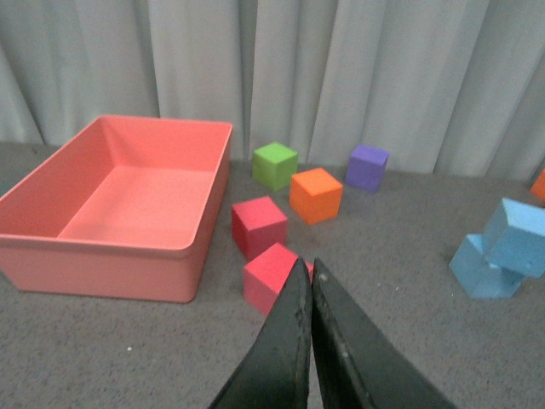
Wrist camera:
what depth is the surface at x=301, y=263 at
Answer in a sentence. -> The depth is 10 centimetres.
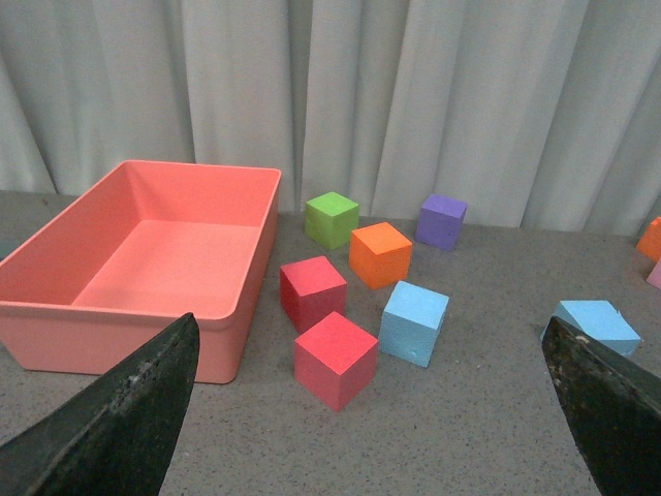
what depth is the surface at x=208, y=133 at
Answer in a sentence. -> The depth is 67 centimetres.
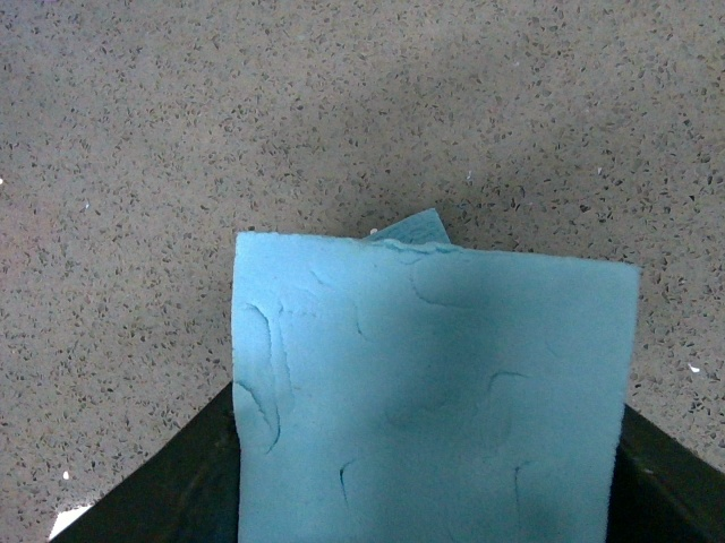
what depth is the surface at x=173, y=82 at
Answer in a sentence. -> The depth is 22 centimetres.
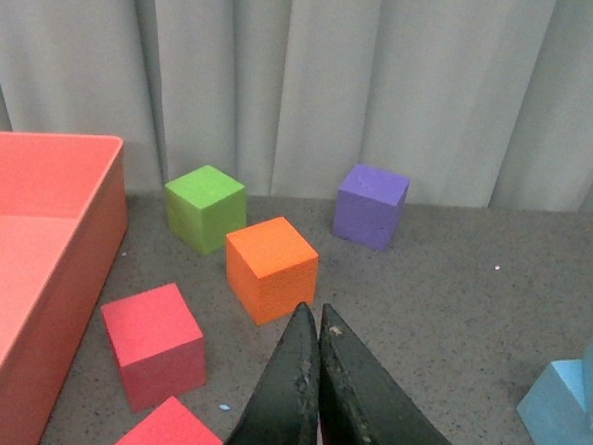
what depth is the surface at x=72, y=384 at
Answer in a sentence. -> The depth is 36 centimetres.
